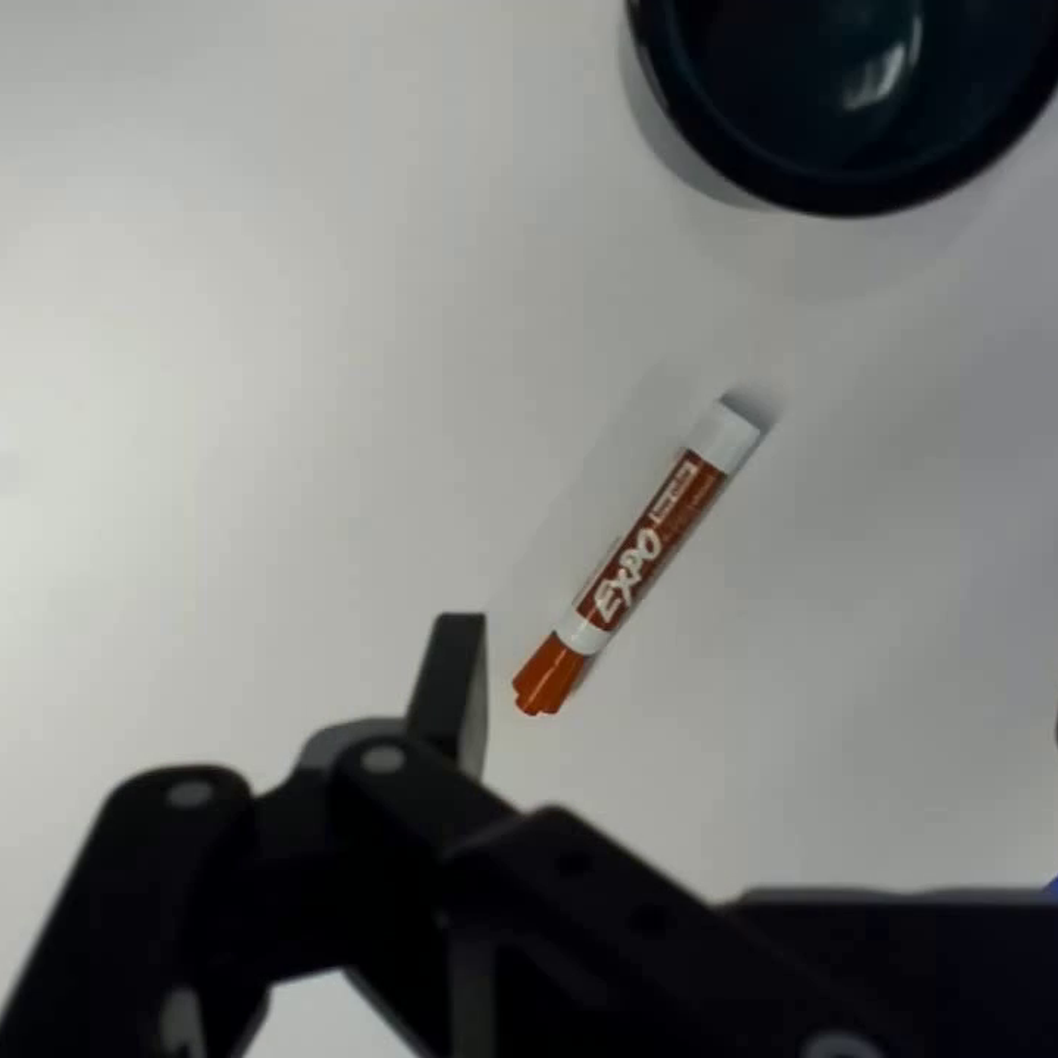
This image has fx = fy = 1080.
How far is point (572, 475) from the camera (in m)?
0.356
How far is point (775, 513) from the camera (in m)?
0.359
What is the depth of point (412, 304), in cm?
34.2
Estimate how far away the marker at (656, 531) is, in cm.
36.4
